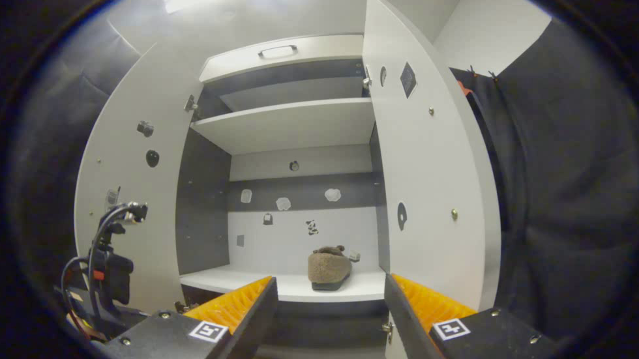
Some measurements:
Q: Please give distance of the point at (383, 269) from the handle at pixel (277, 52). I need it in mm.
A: about 763 millimeters
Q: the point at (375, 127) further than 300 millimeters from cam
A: yes
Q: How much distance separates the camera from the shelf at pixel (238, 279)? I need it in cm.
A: about 44.0 centimeters
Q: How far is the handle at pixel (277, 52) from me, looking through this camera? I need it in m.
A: about 0.496 meters
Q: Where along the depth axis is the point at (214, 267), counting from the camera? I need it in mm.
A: about 537 millimeters
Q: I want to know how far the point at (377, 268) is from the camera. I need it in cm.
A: about 53.9 centimeters
